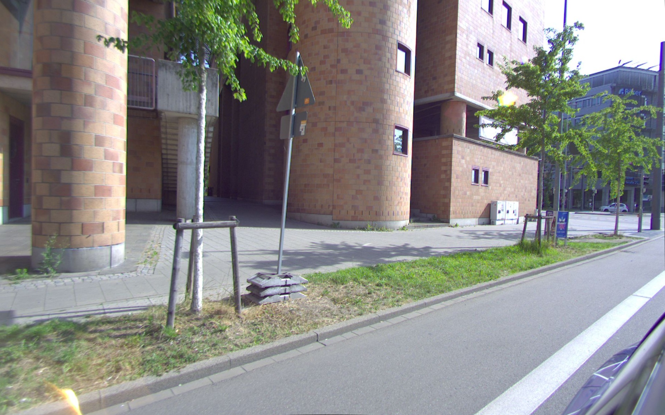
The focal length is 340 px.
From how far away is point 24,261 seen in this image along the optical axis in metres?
5.83

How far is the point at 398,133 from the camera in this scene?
17293 millimetres

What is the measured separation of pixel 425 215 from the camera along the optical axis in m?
18.4

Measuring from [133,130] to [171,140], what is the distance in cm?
154

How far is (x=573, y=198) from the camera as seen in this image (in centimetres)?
6658

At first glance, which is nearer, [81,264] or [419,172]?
[81,264]

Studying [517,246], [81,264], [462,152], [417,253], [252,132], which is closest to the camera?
[81,264]

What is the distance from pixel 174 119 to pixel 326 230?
6547 mm

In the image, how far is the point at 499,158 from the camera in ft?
67.6

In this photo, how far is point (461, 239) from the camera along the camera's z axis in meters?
11.8

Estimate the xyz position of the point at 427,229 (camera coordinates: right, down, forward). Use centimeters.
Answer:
(423, 107, 1469)

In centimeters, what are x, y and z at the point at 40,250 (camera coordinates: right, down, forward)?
(-452, 71, 540)

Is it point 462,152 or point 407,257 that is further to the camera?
point 462,152

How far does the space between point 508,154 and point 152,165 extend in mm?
19868

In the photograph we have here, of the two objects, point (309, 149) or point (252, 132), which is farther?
point (252, 132)

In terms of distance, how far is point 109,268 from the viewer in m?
5.74

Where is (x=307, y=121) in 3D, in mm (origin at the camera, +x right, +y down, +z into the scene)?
(-289, -1088, 4705)

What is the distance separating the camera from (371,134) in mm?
13696

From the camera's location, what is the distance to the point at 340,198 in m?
13.7

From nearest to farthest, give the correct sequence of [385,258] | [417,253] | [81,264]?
1. [81,264]
2. [385,258]
3. [417,253]

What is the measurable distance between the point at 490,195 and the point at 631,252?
9.01 m

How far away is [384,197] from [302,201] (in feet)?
11.1

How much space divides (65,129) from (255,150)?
1648cm
